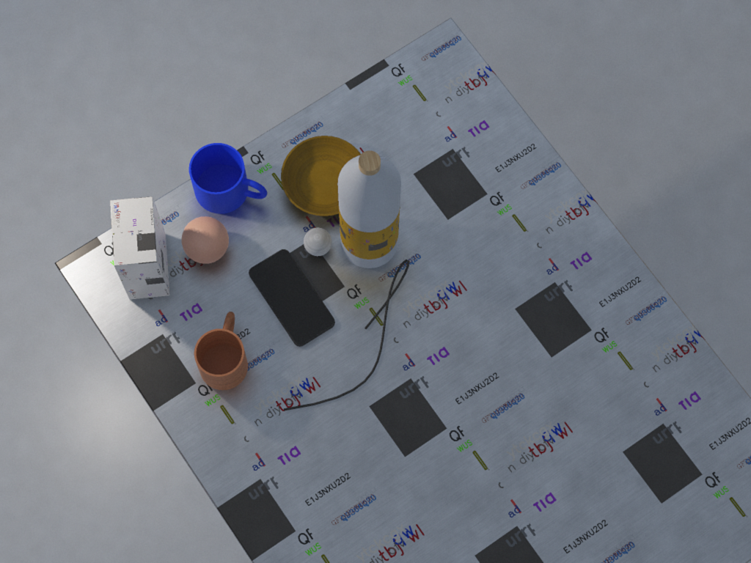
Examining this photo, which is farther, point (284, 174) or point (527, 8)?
point (527, 8)

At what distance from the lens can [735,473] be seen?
7.505 ft

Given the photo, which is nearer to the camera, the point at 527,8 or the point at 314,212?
the point at 314,212

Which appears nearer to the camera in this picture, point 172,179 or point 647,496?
point 647,496

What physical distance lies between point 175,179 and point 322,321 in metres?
0.84

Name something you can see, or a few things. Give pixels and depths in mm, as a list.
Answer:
- bowl (316,173): 2432 mm
- mug (221,356): 2336 mm

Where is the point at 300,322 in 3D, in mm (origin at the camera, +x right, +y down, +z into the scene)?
(-112, 62, 2349)

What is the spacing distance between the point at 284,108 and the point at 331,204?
768 mm

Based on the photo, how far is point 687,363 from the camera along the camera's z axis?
2.34 metres

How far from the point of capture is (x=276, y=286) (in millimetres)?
2368

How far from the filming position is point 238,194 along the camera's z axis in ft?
7.80

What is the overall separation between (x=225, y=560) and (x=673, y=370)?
955mm

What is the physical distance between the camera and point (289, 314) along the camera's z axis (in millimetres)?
2353

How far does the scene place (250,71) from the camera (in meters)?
3.16

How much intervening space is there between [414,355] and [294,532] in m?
0.32

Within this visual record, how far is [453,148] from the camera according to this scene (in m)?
2.45

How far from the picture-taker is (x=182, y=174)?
3.09 meters

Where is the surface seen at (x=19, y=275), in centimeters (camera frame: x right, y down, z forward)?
(-68.5, -1.2, 302.2)
